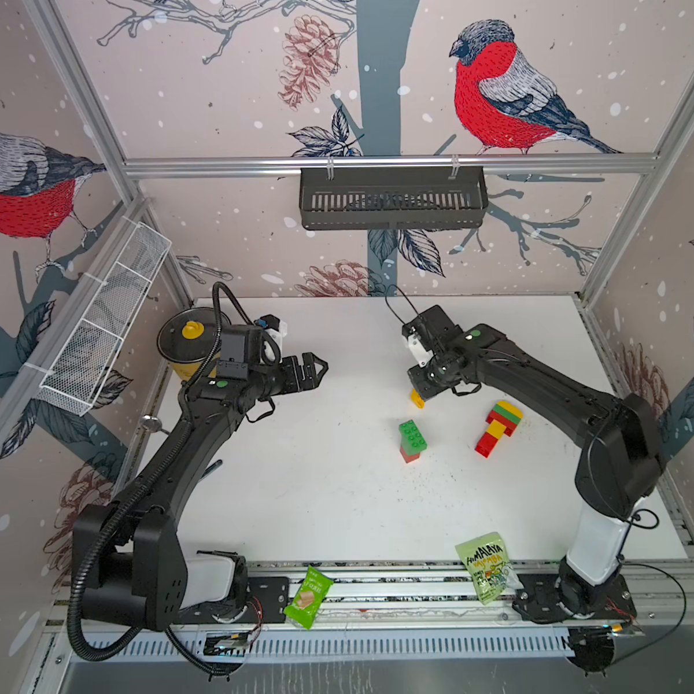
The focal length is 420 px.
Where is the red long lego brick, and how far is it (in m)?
(509, 426), 0.939 m
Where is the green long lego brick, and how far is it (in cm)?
(513, 418), 95.5 cm
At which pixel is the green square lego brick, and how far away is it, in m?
(411, 447), 0.847 m
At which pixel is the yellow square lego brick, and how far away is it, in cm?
(495, 428), 94.8 cm
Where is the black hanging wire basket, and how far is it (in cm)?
(372, 197), 108.0 cm
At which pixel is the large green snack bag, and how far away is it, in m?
(486, 558), 0.783 m
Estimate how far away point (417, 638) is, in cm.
71.5
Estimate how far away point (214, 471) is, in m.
0.905
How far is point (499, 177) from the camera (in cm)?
100.3
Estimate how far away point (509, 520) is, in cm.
84.0
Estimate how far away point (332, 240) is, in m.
1.142
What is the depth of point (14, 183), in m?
0.697
